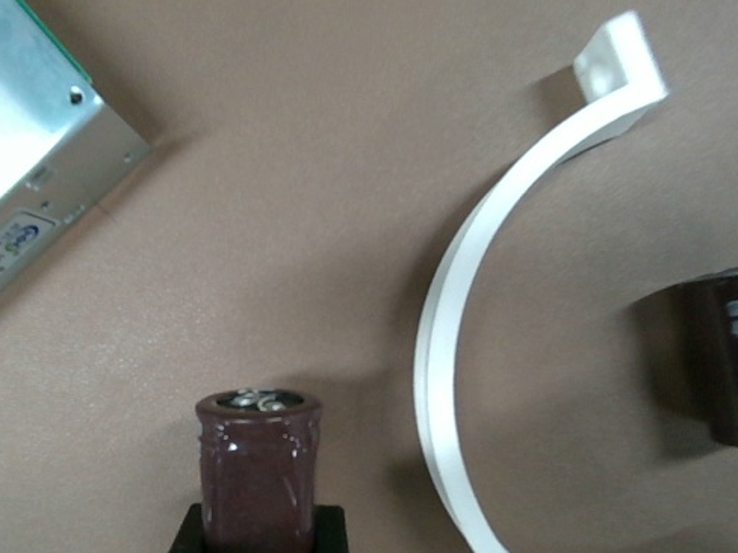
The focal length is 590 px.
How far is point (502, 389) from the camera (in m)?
0.177
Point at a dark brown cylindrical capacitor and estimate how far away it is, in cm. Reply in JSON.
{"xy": [731, 305], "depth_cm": 15.0}
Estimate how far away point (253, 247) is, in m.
0.180
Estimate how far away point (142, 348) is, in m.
0.182
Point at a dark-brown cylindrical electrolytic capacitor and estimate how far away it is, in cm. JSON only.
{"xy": [260, 434], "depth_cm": 12.8}
